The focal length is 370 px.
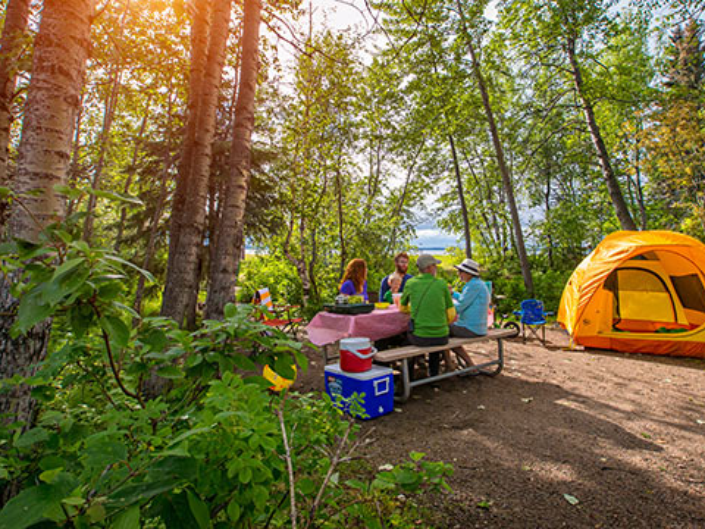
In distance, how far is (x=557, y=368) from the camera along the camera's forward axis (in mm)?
5795

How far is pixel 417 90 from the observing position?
14.5 m

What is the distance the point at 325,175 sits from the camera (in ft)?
32.1

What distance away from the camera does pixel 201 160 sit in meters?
4.05

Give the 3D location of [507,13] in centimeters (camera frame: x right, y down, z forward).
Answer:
(466, -748, 1081)

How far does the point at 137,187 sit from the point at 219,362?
1253 centimetres

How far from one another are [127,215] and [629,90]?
16457 millimetres

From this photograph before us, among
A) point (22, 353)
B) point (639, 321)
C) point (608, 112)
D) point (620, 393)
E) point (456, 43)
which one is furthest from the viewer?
point (608, 112)

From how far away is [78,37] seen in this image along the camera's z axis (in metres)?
1.77

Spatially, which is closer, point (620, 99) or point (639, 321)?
point (639, 321)

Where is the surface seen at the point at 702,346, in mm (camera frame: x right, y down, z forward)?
(5900, 1371, 5900)

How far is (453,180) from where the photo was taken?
20268mm

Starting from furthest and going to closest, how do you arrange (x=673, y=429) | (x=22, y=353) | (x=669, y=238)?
(x=669, y=238) → (x=673, y=429) → (x=22, y=353)

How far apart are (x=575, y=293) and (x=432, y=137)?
10.7m

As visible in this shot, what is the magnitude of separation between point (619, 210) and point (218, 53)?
1045 cm

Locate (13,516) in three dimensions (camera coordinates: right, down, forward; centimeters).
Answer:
(-60, 45, 69)

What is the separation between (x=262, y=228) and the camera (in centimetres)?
1295

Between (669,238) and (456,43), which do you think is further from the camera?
(456,43)

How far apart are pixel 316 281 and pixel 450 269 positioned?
1123 centimetres

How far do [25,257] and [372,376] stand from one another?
3469 millimetres

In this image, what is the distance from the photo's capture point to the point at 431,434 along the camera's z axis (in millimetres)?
3628

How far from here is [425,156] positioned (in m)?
18.0

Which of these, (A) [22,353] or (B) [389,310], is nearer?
(A) [22,353]
